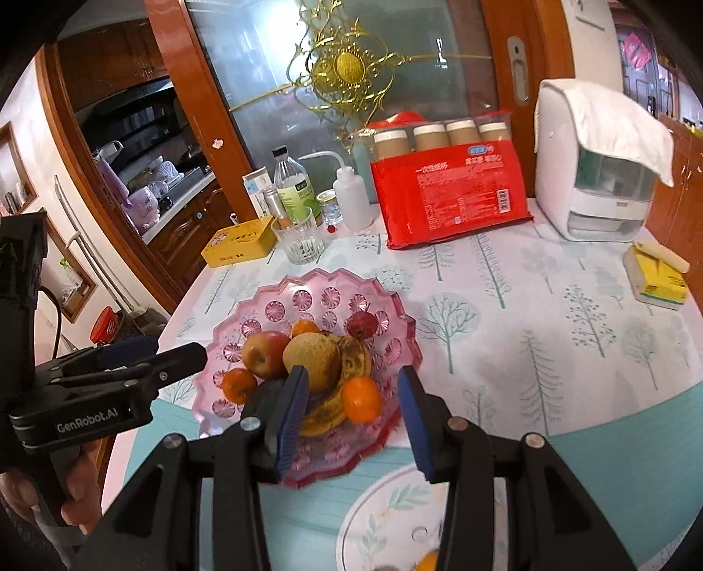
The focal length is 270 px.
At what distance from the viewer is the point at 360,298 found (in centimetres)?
34.3

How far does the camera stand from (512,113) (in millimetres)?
378

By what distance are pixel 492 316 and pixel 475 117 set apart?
35.0 cm

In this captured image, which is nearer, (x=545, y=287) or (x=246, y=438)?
(x=246, y=438)

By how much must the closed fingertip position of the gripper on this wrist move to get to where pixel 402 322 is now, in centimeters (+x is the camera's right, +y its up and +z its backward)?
(5.2, 1.5, -15.5)

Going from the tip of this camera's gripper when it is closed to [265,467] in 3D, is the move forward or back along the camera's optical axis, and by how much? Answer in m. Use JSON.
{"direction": "back", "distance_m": 0.066}

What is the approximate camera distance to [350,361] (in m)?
0.29

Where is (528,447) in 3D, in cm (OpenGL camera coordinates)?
(5.5, -4.5, -6.1)

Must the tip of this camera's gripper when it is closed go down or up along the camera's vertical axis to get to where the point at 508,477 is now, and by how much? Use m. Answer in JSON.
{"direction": "down", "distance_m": 0.020}

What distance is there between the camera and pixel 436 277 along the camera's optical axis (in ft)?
1.32

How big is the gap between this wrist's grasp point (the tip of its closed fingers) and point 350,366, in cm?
16.2

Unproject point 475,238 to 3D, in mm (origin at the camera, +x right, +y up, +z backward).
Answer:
(223, 116, -443)

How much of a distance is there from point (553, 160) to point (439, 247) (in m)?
0.28

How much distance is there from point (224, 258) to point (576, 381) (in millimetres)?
704

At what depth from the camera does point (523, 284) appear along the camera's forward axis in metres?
0.35

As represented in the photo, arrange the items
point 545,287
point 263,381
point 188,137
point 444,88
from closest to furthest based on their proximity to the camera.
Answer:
point 263,381 → point 545,287 → point 444,88 → point 188,137

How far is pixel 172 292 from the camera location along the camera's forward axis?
113.8cm

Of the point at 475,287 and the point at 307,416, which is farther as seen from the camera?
the point at 475,287

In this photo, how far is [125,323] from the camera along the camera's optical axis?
3.282 feet

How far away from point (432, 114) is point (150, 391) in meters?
0.63

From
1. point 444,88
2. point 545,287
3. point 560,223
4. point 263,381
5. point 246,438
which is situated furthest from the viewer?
point 444,88

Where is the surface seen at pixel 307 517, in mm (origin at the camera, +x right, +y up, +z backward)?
(-49, -233, -218)

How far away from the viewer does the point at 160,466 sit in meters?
0.05

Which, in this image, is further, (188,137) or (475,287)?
(188,137)

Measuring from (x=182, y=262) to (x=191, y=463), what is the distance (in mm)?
1535

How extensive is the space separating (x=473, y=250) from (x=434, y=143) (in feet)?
0.63

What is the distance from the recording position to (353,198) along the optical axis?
49.8 centimetres
